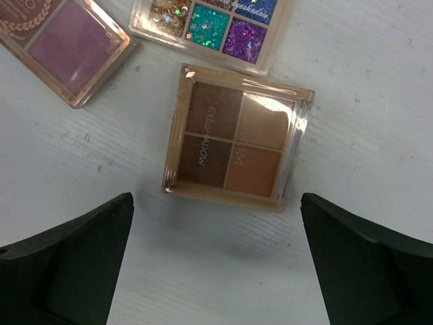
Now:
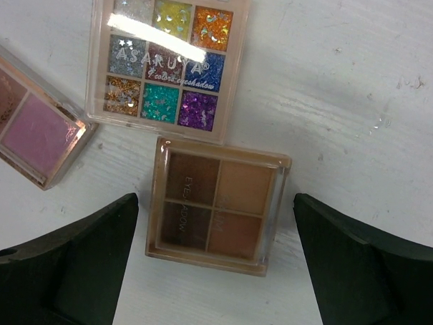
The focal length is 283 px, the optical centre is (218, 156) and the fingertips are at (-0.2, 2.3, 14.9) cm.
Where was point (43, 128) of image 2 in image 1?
[79, 38]
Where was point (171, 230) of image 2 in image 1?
[190, 164]
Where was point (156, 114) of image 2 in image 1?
[201, 39]
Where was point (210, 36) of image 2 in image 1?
out of view
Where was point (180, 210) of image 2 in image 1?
[201, 143]
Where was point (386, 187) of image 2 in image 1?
[412, 133]
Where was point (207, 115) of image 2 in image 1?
[253, 47]
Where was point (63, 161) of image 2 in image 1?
[99, 76]
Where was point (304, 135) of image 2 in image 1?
[345, 77]
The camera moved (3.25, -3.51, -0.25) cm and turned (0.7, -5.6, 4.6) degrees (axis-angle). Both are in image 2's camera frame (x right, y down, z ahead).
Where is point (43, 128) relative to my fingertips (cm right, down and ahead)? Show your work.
Match in image 1: (79, 38)
Lens distortion: small
Corrected for the turn = (79, 38) rotated by (-0.7, 5.6, -4.6) degrees = (104, 57)
Disparity in y = 57 - 128 = -71 px
Pixels from centre = 57 - 156 = -99 px
Depth = (focal length * move down - pixels from centre * move ahead) / disparity = (283 * (-3.51) - (-99) * (-0.25)) / (-71) = (-993.33 - 24.75) / (-71) = -1018.08 / (-71) = 14.3 cm
Right of the camera: about -9.0 cm
Down from the camera: about -1.5 cm
Offset = (right, down, depth) - fingertips = (-9.0, -1.5, 14.3) - (-0.2, 2.3, 14.9) = (-8.8, -3.8, -0.6) cm
If I closed now, would that point be between the fingertips? no
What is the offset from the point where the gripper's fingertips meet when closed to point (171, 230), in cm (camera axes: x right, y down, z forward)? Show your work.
Match in image 1: (190, 164)
Lens distortion: small
Corrected for the turn = (190, 164) rotated by (-0.7, 5.6, -4.6) degrees = (219, 169)
Disparity in y = 169 - 230 = -61 px
Pixels from centre = 169 - 156 = 13 px
Depth = (focal length * move down - pixels from centre * move ahead) / disparity = (283 * (-3.51) - 13 * (-0.25)) / (-61) = (-993.33 - (-3.25)) / (-61) = -990.08 / (-61) = 16.2 cm
Right of the camera = (x - centre x) * depth / focal length = (171 - 218) * 16.2 / 283 = -2.7 cm
Down from the camera = (y - centre y) * depth / focal length = (230 - 156) * 16.2 / 283 = 4.2 cm
Offset = (right, down, depth) - fingertips = (-2.7, 4.2, 16.2) - (-0.2, 2.3, 14.9) = (-2.5, 1.9, 1.3) cm
If I closed now, would that point be between the fingertips? no
